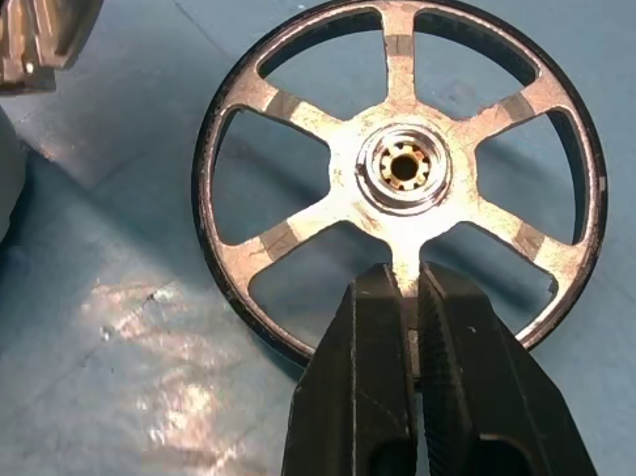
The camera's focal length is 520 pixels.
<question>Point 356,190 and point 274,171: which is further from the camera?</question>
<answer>point 274,171</answer>
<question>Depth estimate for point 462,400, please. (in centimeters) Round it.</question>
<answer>6</answer>
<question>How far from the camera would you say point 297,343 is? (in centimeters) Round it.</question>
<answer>11</answer>
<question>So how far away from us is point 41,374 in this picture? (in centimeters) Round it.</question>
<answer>11</answer>
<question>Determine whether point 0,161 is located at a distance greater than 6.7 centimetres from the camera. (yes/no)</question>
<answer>Yes.</answer>
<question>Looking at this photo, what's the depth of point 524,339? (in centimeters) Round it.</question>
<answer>10</answer>
